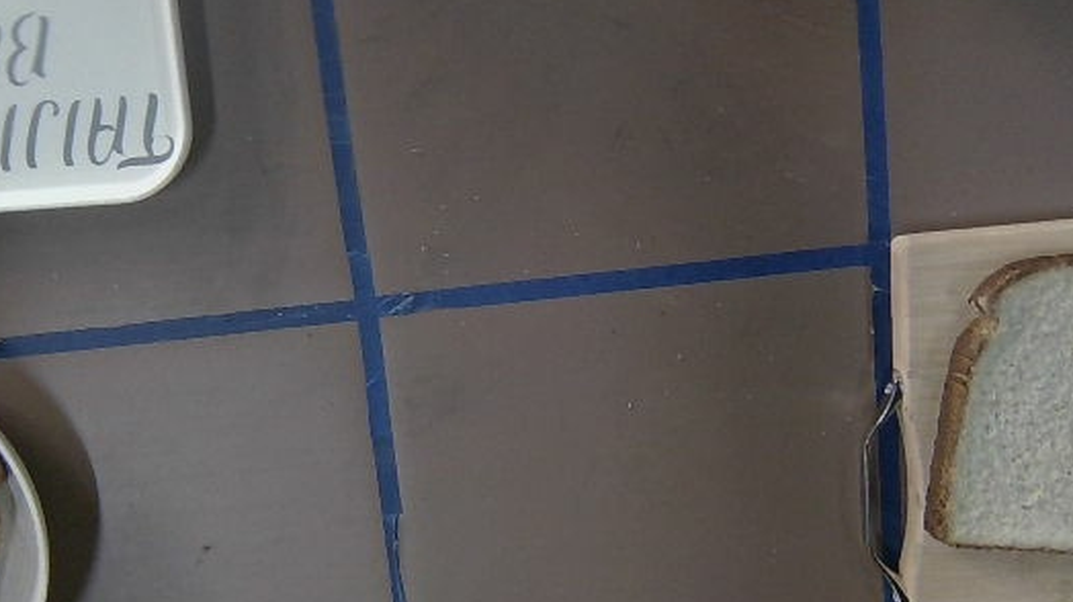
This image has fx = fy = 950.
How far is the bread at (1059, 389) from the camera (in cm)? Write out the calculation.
Actual span ≈ 13.2 cm
Endpoints: (1050, 548), (1067, 254)
Span in the image = √((1067 - 1050)² + (548 - 254)²) = 294 px
Distance = focal length · actual span / span in the image = 950 · 13.2 / 294 = 42.7 cm
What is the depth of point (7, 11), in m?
0.420
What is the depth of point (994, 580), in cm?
44.3
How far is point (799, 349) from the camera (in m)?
0.440
